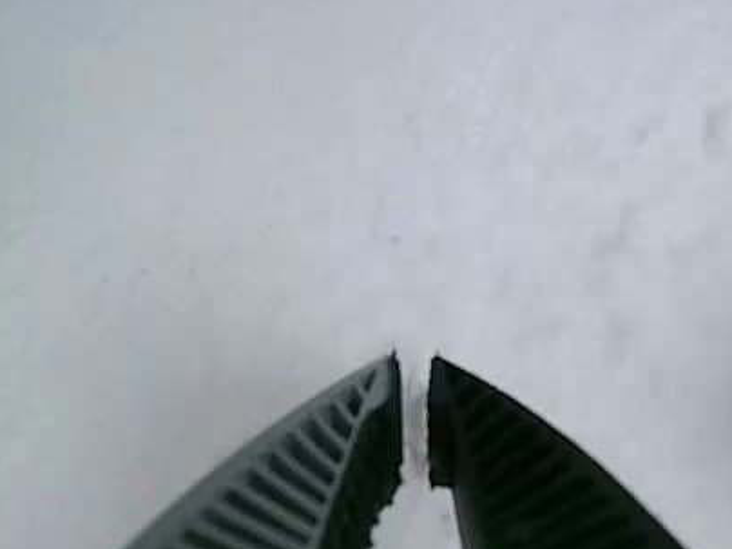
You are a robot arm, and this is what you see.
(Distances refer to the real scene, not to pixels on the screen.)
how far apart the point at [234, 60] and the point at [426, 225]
Approximately 8.8 cm
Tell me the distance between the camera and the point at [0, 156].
Approximately 26.7 cm
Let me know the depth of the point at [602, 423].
Approximately 18.7 cm
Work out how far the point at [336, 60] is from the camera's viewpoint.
Approximately 24.8 cm
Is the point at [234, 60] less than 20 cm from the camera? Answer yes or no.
No
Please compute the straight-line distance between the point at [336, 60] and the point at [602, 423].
Approximately 13.2 cm
